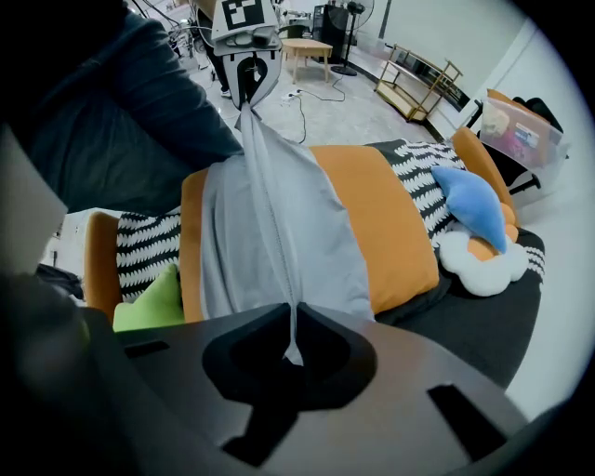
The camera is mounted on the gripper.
### Given the surface at column 329, row 149 and the surface at column 387, row 279, return the one closer to the camera.
surface at column 387, row 279

### Which is more close to camera, the surface at column 246, row 194 or the surface at column 401, row 174?
surface at column 246, row 194

### Can you tell how far the surface at column 385, row 297 is from the camera (inches)? No need to be exact. Leave out the unit.
8

